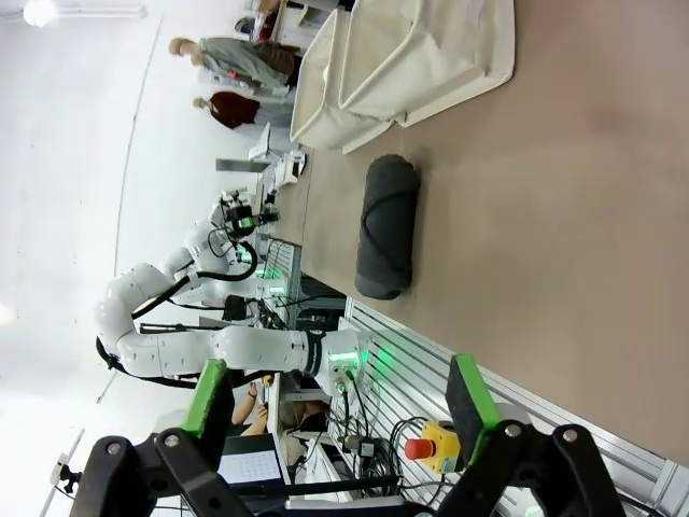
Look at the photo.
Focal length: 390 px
Prompt: I need to know which of the spot at x=535, y=14 and the spot at x=136, y=53 is farther from the camera.
Response: spot at x=136, y=53

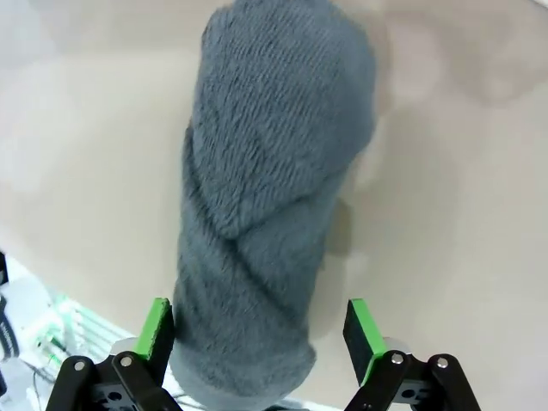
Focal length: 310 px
Prompt: I need to know which of the spot at x=494, y=191 and the spot at x=136, y=168 is farther from the camera.
Response: spot at x=136, y=168

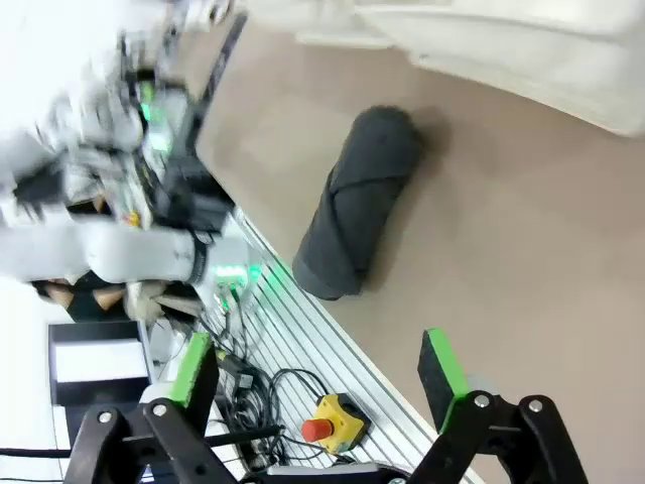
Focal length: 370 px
Prompt: I need to know which of the spot at x=615, y=111 and the spot at x=279, y=355 is farther from the camera.
Response: spot at x=279, y=355

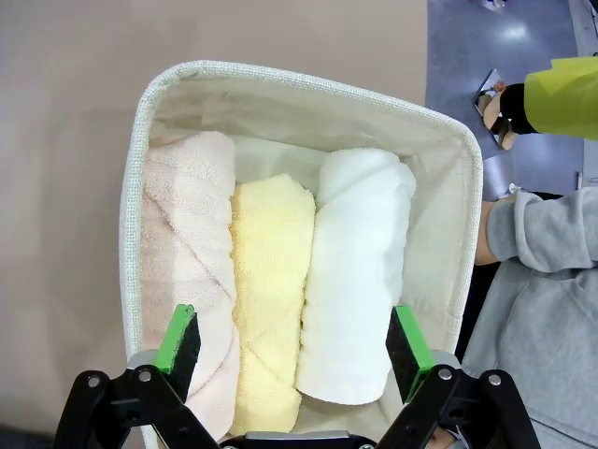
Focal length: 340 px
Prompt: I need to know which of the spot at x=137, y=168 and the spot at x=192, y=161 is farther from the camera.
Response: spot at x=192, y=161

